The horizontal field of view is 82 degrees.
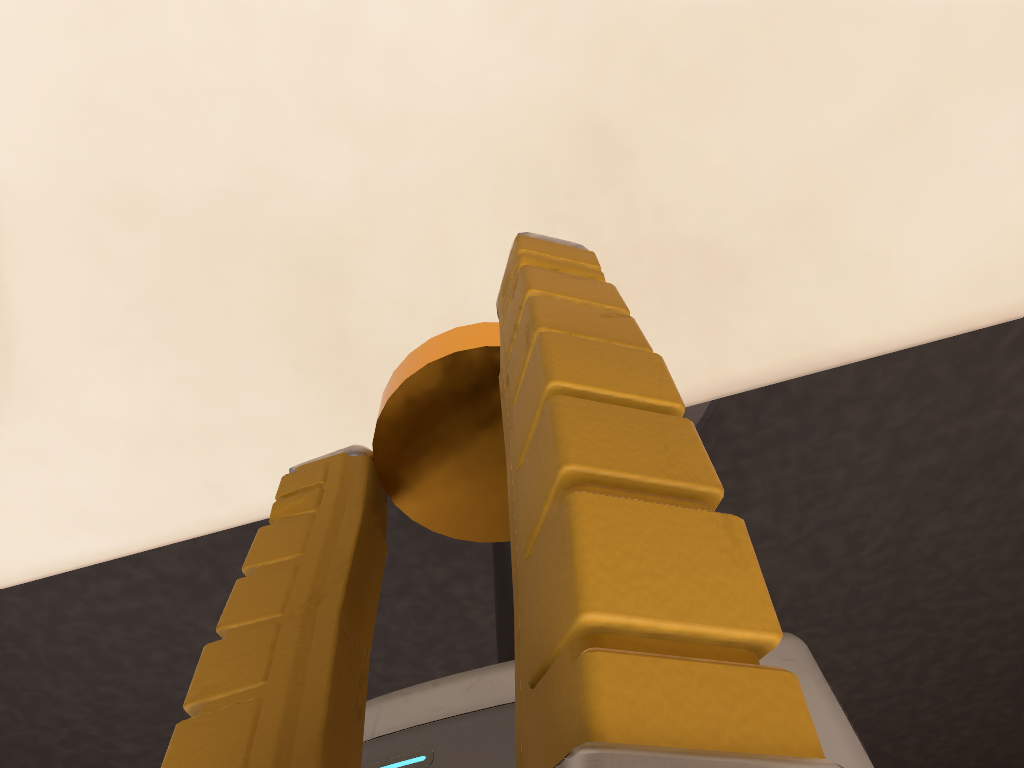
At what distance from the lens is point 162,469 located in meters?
0.322

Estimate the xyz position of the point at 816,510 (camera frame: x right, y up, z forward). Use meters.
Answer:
(0.723, -0.300, 1.402)

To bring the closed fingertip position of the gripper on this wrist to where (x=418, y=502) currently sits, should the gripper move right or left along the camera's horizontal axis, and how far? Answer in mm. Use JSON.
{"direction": "left", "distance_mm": 19}

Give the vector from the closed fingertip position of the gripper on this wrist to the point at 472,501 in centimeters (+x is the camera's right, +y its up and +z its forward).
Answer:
(-0.6, -1.4, 0.3)

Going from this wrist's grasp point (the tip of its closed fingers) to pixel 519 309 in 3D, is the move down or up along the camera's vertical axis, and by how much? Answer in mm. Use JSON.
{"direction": "up", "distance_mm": 25}

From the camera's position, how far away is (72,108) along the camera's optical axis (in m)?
0.231

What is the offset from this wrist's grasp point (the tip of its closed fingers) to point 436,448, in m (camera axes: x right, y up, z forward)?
(-0.013, -0.001, -0.006)

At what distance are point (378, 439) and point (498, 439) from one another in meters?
0.027

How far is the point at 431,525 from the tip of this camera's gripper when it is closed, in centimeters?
2.7

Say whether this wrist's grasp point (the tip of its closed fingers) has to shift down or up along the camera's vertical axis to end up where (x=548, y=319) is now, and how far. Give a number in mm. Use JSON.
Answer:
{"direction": "up", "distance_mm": 23}

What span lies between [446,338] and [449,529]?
0.162ft

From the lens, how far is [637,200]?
0.263 meters

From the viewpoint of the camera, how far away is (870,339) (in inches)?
12.16

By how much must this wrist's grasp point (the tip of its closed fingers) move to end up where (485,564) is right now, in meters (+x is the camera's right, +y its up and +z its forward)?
(-0.060, -0.422, 1.285)

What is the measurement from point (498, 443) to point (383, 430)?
0.026 m

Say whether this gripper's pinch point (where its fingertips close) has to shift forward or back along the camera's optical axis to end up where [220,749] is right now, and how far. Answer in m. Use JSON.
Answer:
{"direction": "back", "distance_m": 0.057}

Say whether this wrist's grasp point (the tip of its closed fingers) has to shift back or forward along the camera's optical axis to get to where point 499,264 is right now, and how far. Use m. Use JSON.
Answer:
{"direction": "forward", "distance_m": 0.134}

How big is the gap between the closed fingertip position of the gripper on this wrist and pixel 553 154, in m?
0.159

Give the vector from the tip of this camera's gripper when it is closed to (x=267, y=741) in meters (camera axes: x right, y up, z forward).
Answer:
(-0.030, -0.036, -0.058)

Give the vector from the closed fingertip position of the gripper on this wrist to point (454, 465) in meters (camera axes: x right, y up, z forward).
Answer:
(-0.009, -0.005, -0.003)
